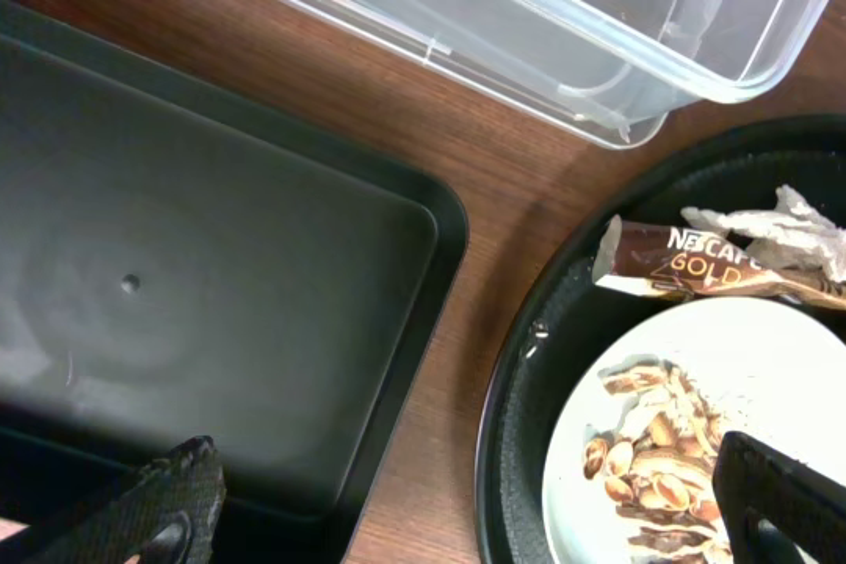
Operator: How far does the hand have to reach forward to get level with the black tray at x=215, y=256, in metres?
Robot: 0.147
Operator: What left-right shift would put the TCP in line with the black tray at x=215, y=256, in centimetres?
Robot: left: 12.0
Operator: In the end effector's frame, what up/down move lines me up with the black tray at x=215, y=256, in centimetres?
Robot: down: 2.1
